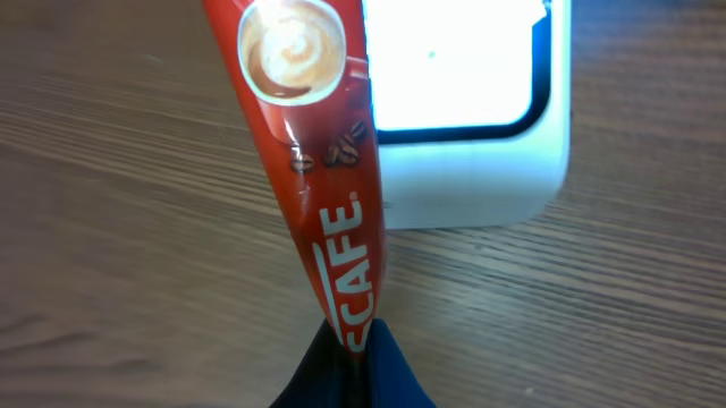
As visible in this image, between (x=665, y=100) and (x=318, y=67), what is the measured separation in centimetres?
20.3

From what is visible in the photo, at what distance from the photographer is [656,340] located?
0.162 meters

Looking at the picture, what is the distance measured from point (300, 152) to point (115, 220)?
7.89 inches

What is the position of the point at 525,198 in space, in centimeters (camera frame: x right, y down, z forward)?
(6.4, -0.1, 14.2)

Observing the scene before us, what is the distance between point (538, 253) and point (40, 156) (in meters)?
0.298

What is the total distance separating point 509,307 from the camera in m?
0.174

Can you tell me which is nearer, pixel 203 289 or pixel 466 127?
pixel 466 127

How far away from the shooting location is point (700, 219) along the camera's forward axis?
0.169m

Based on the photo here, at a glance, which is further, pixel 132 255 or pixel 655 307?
pixel 132 255

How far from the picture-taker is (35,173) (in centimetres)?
22.8

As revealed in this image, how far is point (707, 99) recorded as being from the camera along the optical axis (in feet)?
0.589

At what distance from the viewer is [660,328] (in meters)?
0.163

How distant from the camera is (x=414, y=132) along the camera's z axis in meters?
0.129

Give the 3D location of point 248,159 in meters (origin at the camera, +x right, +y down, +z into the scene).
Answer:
(-0.063, -0.025, 0.209)

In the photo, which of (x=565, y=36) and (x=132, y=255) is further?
(x=132, y=255)

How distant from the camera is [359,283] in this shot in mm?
77

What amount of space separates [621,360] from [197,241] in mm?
216
